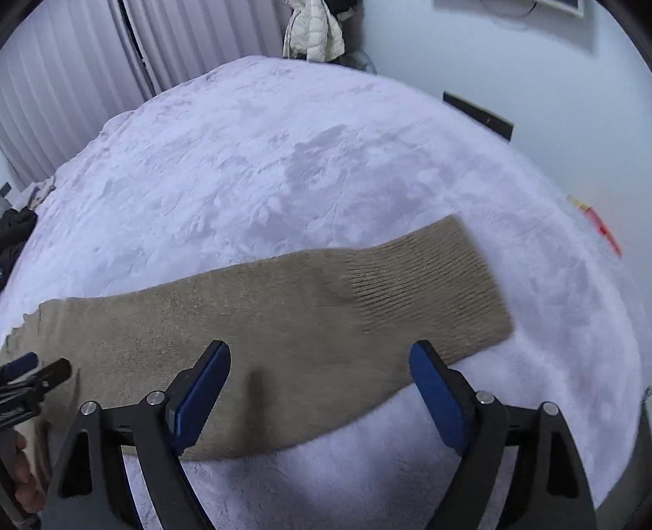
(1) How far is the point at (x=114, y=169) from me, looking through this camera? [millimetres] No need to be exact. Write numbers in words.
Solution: three hundred eighty-four millimetres
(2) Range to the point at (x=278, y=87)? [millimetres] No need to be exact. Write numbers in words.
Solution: four hundred six millimetres
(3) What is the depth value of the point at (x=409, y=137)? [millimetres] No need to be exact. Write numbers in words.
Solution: two hundred six millimetres
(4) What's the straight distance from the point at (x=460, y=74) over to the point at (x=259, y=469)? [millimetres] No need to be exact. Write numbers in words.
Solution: one thousand three hundred thirty-seven millimetres
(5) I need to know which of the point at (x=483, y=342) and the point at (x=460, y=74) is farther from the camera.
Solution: the point at (x=460, y=74)
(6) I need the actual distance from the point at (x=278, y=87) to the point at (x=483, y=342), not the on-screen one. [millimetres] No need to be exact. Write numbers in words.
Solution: five hundred seven millimetres
